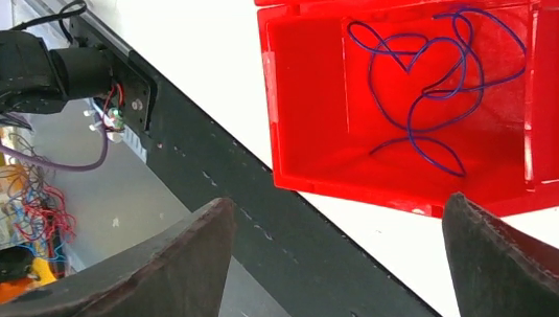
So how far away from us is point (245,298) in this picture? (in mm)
527 mm.

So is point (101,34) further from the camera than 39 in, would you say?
No.

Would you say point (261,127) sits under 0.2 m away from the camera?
No.

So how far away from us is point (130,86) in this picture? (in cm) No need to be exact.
58 cm.

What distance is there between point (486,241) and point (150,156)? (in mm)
536 mm.

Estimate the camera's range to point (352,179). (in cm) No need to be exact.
28 cm.

